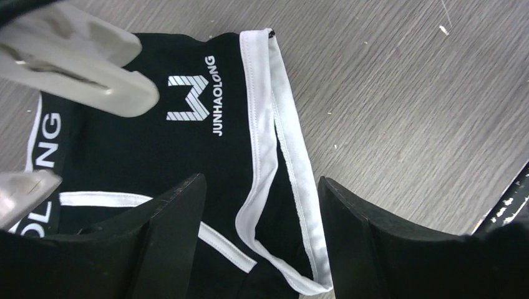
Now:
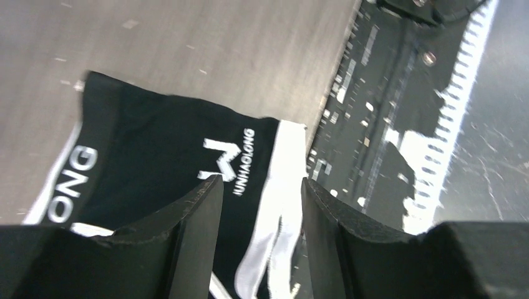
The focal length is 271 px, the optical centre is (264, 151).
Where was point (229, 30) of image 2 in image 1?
[381, 104]
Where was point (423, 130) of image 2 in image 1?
out of view
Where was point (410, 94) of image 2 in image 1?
out of view
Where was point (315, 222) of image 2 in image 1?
on the gripper
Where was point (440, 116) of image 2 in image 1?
out of view
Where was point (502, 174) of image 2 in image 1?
out of view
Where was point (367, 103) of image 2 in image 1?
out of view
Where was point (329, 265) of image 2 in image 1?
on the gripper
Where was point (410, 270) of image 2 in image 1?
on the gripper
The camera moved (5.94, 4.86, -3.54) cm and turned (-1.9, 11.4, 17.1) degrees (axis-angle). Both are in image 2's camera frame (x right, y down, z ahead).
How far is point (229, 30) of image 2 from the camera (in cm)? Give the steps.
In image 1: (381, 104)
Lens distortion: small
Corrected for the turn = (381, 104) rotated by (1.9, -11.4, -17.1) degrees = (304, 75)
Shift in x = 304 - 229 = 75 px
Pixels from centre = 304 - 264 = 40 px
Depth = (focal length * move right - pixels from centre * move ahead) / shift = (271 * 5.94 - 40 * (-3.54)) / 75 = (1609.74 - (-141.6)) / 75 = 1751.34 / 75 = 23.4 cm
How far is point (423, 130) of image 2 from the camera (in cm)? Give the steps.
In image 1: out of view, so can't triangulate
Depth by eye ~ 24.6 cm
